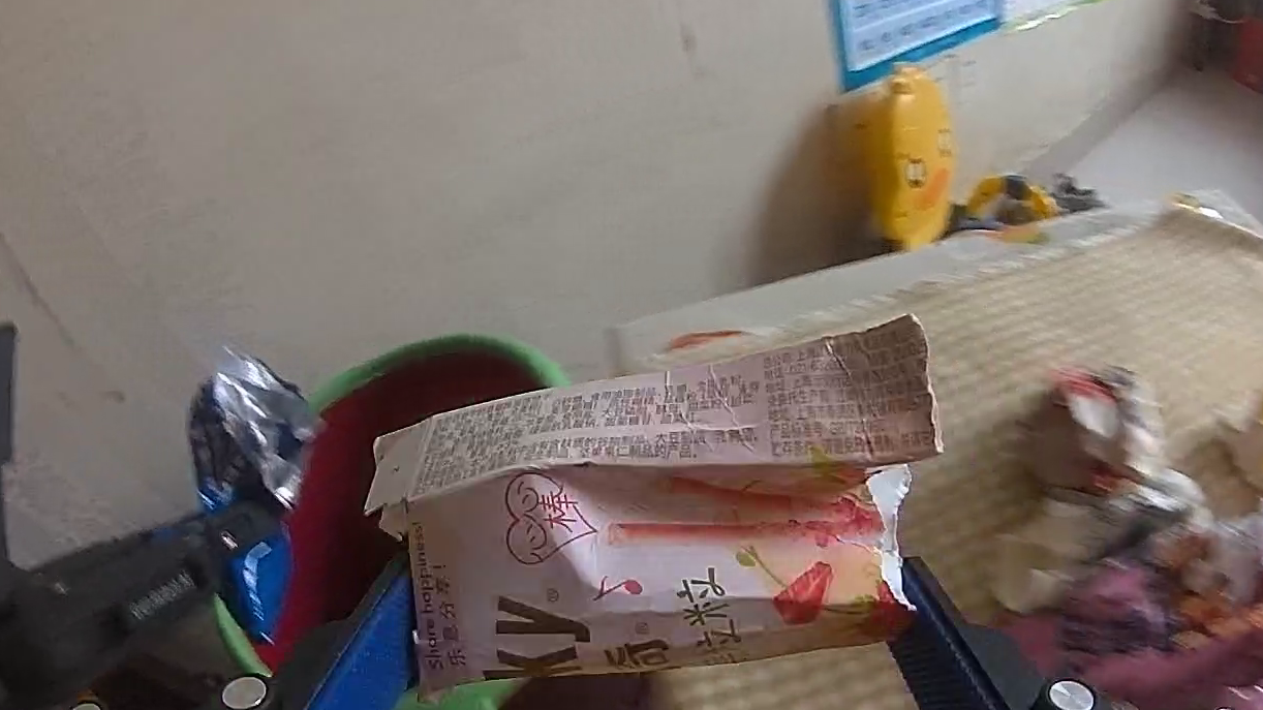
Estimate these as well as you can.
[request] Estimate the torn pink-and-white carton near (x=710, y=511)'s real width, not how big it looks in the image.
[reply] 5.0 centimetres
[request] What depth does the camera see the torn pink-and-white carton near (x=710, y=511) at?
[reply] 9.8 centimetres
